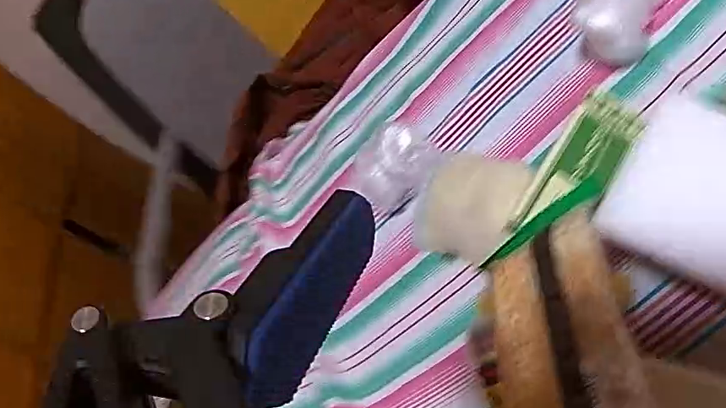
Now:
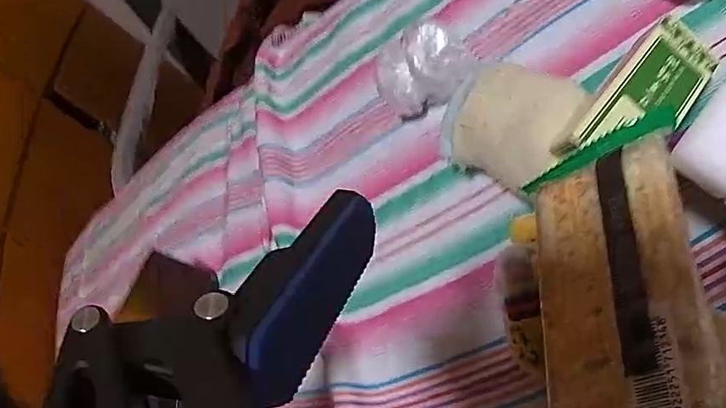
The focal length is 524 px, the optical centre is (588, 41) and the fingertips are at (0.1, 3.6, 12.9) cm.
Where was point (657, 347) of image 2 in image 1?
[591, 399]
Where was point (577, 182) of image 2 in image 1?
[517, 258]
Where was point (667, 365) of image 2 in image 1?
out of view
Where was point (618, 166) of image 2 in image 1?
[547, 241]
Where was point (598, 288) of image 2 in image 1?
[540, 351]
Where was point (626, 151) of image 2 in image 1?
[554, 226]
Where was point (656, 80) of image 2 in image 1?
[585, 153]
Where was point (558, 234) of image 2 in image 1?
[506, 306]
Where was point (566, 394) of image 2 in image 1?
out of view
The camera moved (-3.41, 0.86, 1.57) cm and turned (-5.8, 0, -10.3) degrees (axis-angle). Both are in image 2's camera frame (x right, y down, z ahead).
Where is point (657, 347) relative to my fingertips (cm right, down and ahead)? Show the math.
Match in image 1: (591, 399)
Lens distortion: too large to triangulate
Depth ≈ 11.7 cm
Right of the camera ≈ 1.8 cm
Down from the camera ≈ 7.9 cm
From the fingertips = (right, down, depth) - fingertips = (1.8, 7.9, 11.7) - (0.1, 3.6, 12.9) = (1.7, 4.3, -1.2) cm
Would closing now pinch that exact spot? no
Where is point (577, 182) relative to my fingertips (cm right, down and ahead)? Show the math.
Match in image 1: (517, 258)
Lens distortion: too large to triangulate
Depth ≈ 16.7 cm
Right of the camera = (x - centre x) × depth / focal length = (577 - 588) × 16.7 / 524 = -0.4 cm
Down from the camera = (y - centre y) × depth / focal length = (182 - 41) × 16.7 / 524 = 4.5 cm
From the fingertips = (right, down, depth) - fingertips = (-0.4, 4.5, 16.7) - (0.1, 3.6, 12.9) = (-0.5, 0.9, 3.8) cm
Would closing now pinch that exact spot? no
